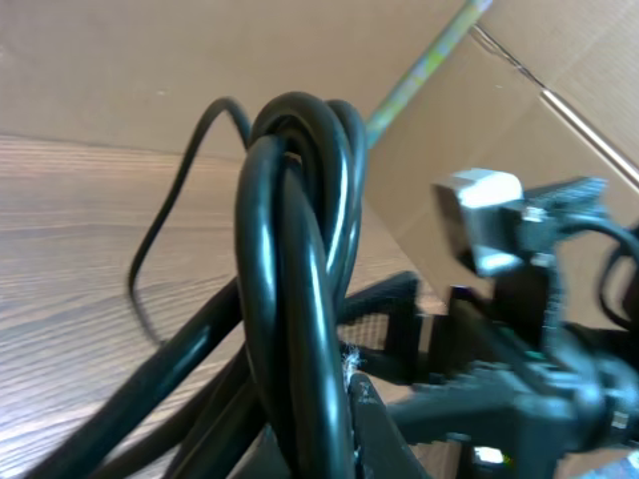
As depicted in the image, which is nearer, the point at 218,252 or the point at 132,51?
the point at 132,51

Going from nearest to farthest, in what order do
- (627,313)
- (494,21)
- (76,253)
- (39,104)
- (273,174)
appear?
(273,174)
(627,313)
(76,253)
(39,104)
(494,21)

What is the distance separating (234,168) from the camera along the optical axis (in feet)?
2.691

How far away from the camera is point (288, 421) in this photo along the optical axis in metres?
0.067

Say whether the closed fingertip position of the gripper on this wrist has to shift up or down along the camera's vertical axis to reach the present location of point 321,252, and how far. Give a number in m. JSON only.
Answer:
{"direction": "up", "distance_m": 0.032}

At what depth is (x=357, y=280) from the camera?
812 millimetres

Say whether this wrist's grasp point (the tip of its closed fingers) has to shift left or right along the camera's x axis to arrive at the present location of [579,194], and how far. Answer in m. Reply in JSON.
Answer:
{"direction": "right", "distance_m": 0.098}

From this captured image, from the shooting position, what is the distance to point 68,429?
393 mm

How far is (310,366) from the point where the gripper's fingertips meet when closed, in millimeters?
34

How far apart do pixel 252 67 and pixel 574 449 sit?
660mm

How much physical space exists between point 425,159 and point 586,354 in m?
0.805

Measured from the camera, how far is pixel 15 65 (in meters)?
0.515

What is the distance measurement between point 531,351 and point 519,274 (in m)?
0.032

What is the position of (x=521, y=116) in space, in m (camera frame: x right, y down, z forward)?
(0.389, -0.237, 0.809)

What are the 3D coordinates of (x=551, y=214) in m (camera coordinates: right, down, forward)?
(0.091, -0.010, 0.163)

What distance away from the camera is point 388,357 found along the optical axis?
246mm

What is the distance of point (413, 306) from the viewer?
0.802ft

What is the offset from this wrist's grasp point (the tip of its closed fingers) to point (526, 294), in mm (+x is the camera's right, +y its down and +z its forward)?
(86, -10, 88)

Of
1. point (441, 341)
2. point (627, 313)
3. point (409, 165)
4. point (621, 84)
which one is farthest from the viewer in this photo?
point (409, 165)

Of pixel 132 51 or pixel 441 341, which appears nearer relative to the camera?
pixel 441 341

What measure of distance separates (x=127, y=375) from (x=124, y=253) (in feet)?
0.540

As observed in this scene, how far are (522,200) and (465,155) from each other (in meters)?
0.773

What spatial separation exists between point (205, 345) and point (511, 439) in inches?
4.03

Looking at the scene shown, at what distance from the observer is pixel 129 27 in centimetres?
54.5

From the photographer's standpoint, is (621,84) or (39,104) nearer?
(39,104)

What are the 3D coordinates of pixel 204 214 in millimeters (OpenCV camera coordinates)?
(-178, -38, 687)

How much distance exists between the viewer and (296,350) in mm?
67
